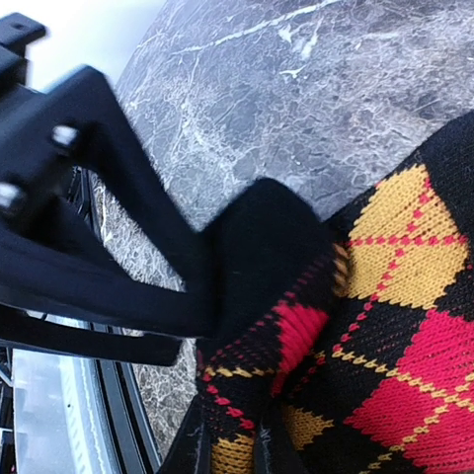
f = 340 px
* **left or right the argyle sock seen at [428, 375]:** right
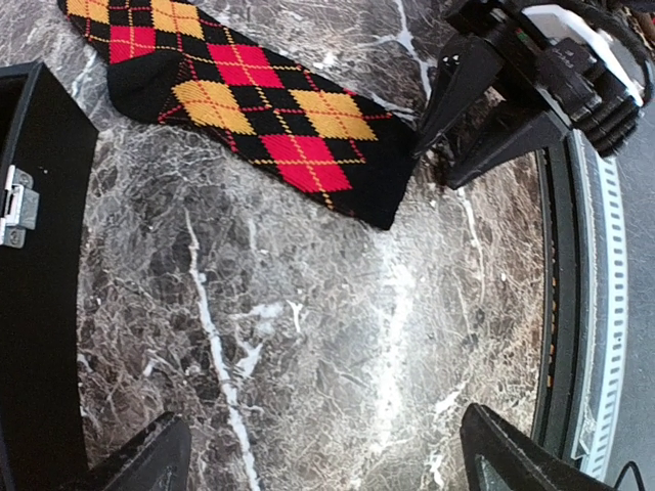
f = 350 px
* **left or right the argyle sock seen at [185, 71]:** left
